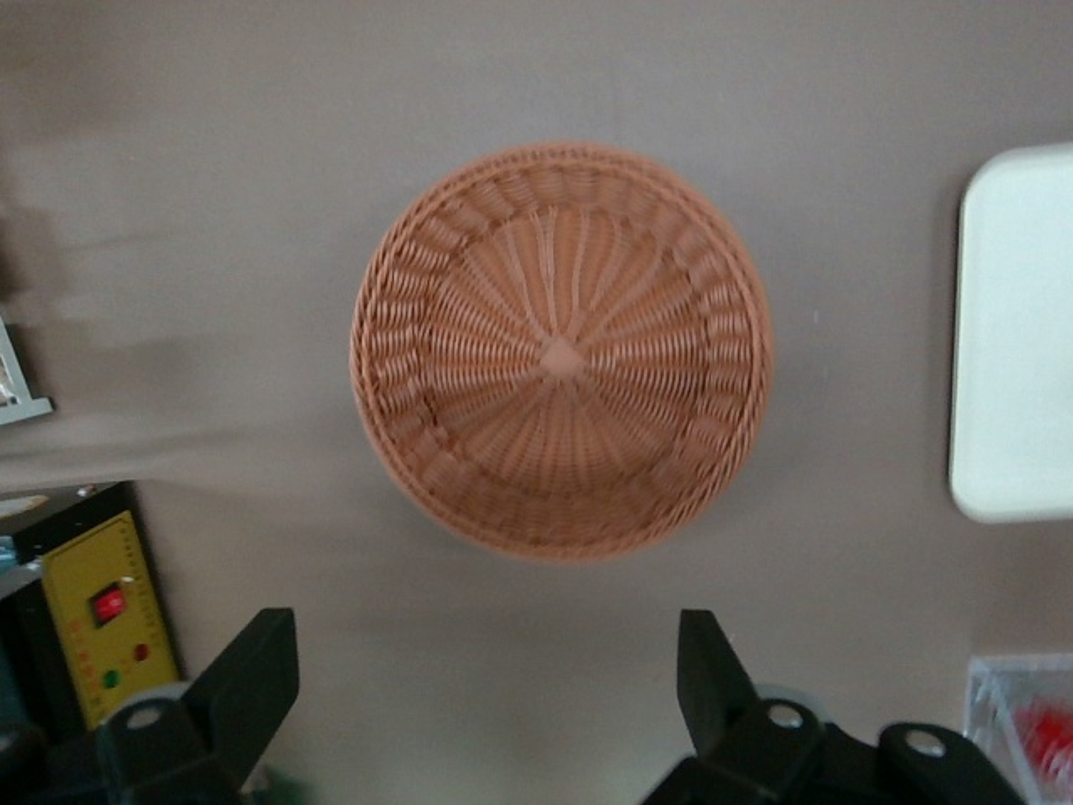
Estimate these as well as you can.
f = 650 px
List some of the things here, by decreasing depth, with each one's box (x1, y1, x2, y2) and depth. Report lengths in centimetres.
- red object: [92, 585, 126, 626], 51.4 cm
- clear plastic container: [966, 654, 1073, 805], 50.7 cm
- round wicker basket: [350, 143, 771, 560], 49.6 cm
- white plastic tray: [951, 144, 1073, 522], 49.5 cm
- black and yellow box: [0, 483, 179, 741], 48.7 cm

